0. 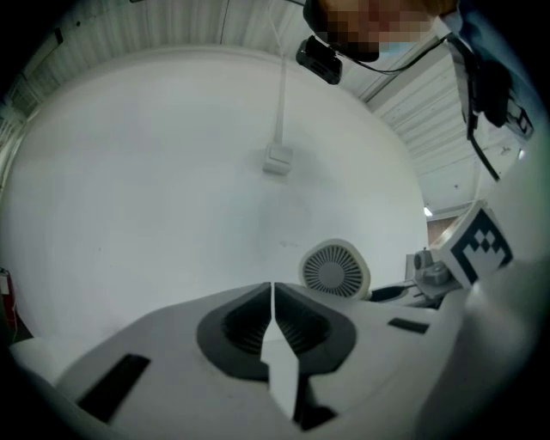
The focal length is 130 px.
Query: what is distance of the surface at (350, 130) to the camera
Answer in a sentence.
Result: From the lens, the surface at (350, 130) is about 0.608m away.
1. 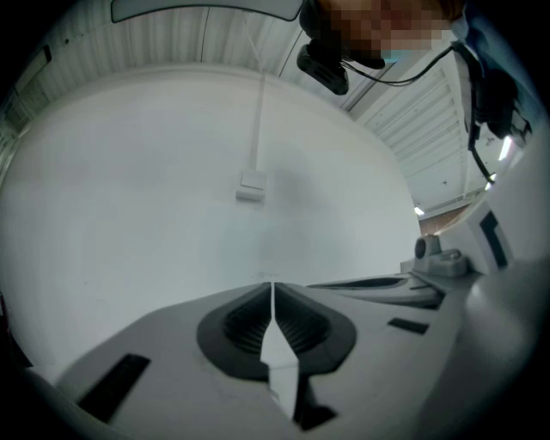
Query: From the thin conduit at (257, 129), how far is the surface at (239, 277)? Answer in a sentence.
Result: The thin conduit at (257, 129) and the surface at (239, 277) sit about 0.575m from each other.
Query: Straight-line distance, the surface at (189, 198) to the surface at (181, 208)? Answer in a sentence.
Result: The 3D distance between the surface at (189, 198) and the surface at (181, 208) comes to 0.035m.
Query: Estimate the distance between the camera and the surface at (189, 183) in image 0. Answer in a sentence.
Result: The distance between the lens and the surface at (189, 183) in image 0 is 0.312m.
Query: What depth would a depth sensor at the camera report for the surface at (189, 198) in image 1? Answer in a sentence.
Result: The surface at (189, 198) in image 1 is at a depth of 0.334m.
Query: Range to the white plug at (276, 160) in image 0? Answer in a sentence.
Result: Seen from the camera, the white plug at (276, 160) in image 0 lies at a depth of 0.355m.
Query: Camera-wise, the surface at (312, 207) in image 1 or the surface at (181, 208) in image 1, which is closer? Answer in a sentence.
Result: Depth-wise, of the surface at (312, 207) in image 1 and the surface at (181, 208) in image 1, the nearer is the surface at (181, 208) in image 1.
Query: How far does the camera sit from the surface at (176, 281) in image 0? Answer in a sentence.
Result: The depth of the surface at (176, 281) in image 0 is 0.262m.
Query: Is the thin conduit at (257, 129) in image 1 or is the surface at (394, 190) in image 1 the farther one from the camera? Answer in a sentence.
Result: Between the thin conduit at (257, 129) in image 1 and the surface at (394, 190) in image 1, the greater distance from the camera belongs to the surface at (394, 190) in image 1.
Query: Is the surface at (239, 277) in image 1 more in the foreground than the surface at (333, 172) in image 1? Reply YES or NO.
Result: YES
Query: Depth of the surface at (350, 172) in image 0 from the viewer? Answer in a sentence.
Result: The surface at (350, 172) in image 0 appears at a camera distance of 0.521m.
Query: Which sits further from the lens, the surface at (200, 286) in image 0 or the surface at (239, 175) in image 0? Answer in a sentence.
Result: Depth comparison of the surface at (239, 175) in image 0 and the surface at (200, 286) in image 0: the farther is the surface at (239, 175) in image 0.
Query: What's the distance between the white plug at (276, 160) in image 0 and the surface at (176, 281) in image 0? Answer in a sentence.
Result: distance from the white plug at (276, 160) in image 0 to the surface at (176, 281) in image 0 is roughly 0.424m
